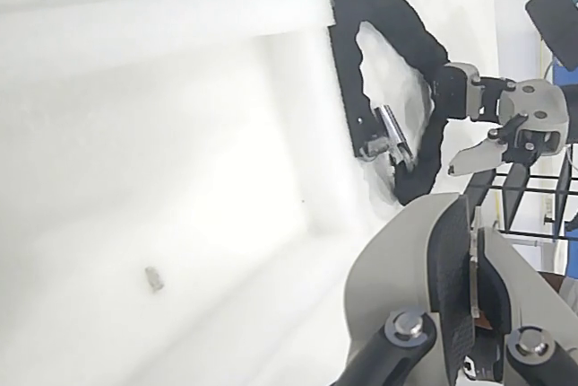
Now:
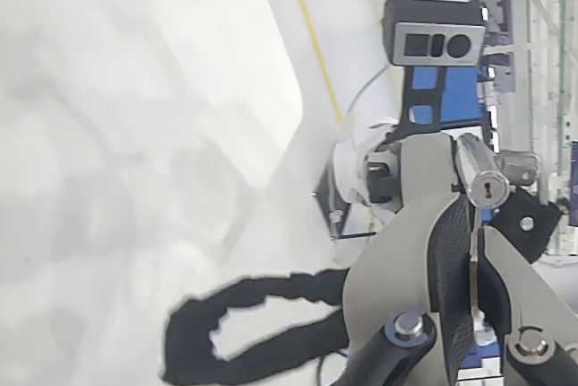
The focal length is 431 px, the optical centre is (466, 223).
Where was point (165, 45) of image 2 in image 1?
hidden
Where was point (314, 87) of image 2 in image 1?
hidden
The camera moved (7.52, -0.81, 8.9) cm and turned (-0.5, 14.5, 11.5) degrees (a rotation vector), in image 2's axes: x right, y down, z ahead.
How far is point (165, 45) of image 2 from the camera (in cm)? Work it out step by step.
Match in image 1: hidden, so can't triangulate
Depth by eye ≈ 38.1 cm
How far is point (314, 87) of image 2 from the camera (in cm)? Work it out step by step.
Match in image 1: hidden, so can't triangulate
Depth by eye ≈ 282.3 cm
